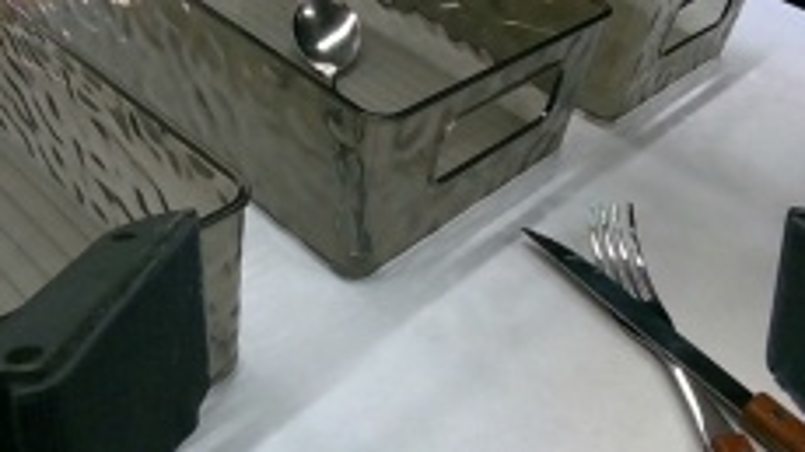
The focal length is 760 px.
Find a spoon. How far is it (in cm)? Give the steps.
Position in the image: (323, 22)
Opposite edges: (299, 5), (351, 57)
Span in the image = sqrt((351 - 299)**2 + (57 - 5)**2) = 74 px
Actual span ~ 3.8 cm
Distance from the camera = focal length * actual span / span in the image = 760 * 3.8 / 74 = 39.0 cm
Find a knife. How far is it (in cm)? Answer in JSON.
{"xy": [789, 436], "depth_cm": 25.3}
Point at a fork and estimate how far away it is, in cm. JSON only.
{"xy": [614, 240], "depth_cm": 33.2}
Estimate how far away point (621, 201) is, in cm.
35.6
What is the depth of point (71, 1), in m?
0.346
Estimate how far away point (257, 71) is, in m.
0.270
